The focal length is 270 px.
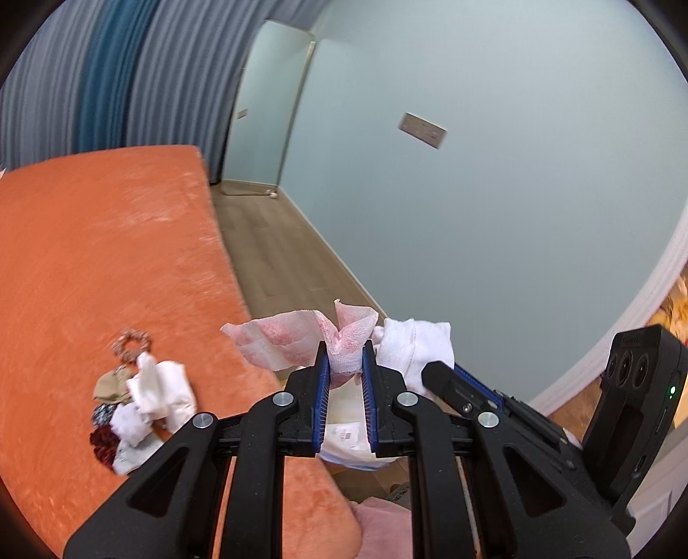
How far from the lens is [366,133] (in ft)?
4.035

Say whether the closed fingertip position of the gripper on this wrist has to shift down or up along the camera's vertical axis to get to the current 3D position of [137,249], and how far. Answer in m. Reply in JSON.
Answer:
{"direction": "up", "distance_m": 0.109}

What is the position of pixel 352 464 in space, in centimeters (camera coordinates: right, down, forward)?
(1.1, 27.4, 32.4)

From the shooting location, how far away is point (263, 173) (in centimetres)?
195.1

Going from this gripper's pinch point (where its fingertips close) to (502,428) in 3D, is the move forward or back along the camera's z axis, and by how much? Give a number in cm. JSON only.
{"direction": "back", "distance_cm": 7.2}

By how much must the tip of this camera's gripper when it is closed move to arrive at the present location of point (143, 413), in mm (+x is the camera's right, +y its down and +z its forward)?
(-256, 136, 101)

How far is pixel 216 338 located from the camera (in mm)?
429

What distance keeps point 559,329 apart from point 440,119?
92.5cm

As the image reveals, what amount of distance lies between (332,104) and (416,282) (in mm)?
1214

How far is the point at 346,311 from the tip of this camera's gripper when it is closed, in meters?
0.020

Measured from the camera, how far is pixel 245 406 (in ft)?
1.171

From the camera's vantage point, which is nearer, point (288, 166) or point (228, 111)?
point (228, 111)

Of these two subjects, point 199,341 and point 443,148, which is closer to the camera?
point 199,341

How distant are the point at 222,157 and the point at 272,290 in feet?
3.868

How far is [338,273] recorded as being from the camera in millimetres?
1509

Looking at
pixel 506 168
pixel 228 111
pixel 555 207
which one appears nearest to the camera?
pixel 555 207

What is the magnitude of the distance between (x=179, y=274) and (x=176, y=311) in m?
0.107

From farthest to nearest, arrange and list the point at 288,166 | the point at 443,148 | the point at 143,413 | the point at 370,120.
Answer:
the point at 288,166 > the point at 370,120 > the point at 443,148 > the point at 143,413

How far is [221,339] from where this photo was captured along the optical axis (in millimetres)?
431

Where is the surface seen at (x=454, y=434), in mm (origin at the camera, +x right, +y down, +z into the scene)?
(34, 47, 67)

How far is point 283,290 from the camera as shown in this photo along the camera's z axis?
127.8 centimetres

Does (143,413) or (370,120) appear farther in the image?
(370,120)

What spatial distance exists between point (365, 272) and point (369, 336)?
1.246 metres

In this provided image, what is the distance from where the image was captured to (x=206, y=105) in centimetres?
132.0

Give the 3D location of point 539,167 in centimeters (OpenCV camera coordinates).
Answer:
(64.4, -37.5, 64.6)

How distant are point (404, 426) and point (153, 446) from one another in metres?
0.362

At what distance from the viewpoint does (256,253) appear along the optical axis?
1.413m
